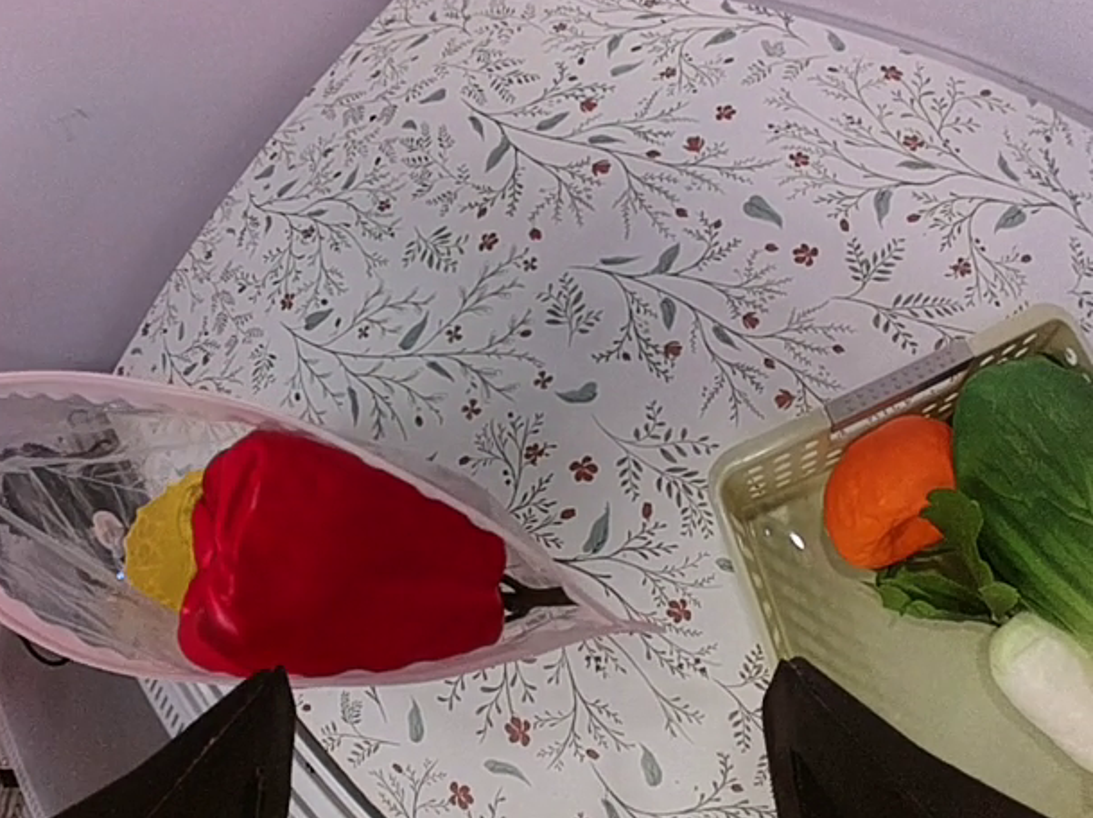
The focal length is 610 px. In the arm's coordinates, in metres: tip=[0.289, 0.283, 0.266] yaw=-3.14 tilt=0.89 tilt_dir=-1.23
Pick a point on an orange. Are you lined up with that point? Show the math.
Orange: at (887, 472)
Spot straight below the gripper: (704, 639)
Error right in the image ≈ 0.099 m
Error up in the image ≈ 0.066 m
Image right, in the arm's axes = (cos(yaw), sin(yaw)) = (cos(-3.14), sin(-3.14)) = (-1.000, -0.002)
Image up, in the arm's axes = (-sin(yaw), cos(yaw)) = (0.002, -1.000)
Move = error right × image right + error up × image up = 0.099 × (-1.000, -0.002) + 0.066 × (0.002, -1.000) = (-0.099, -0.066) m
New position = tip + move = (0.289, 0.283) + (-0.099, -0.066) = (0.190, 0.217) m
Distance to move = √((-0.099)² + (-0.066)²) = 0.119 m
Lined up (within 0.02 m)? 0.119 ≥ 0.02, so no
